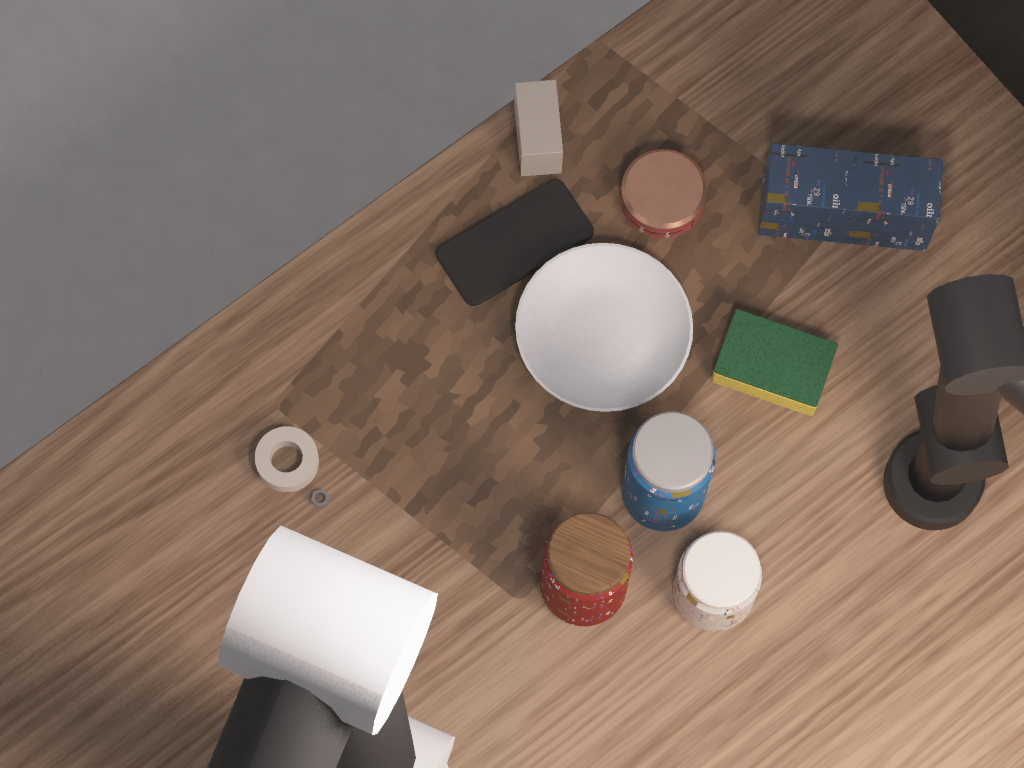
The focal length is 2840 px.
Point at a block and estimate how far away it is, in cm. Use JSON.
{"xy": [538, 128], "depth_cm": 282.0}
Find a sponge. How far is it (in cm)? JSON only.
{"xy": [774, 362], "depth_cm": 277.2}
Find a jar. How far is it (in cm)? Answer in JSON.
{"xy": [586, 569], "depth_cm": 260.7}
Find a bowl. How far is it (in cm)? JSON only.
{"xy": [604, 327], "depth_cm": 281.6}
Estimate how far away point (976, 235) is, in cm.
285.4
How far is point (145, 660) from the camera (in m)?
2.72
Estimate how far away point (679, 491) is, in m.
2.62
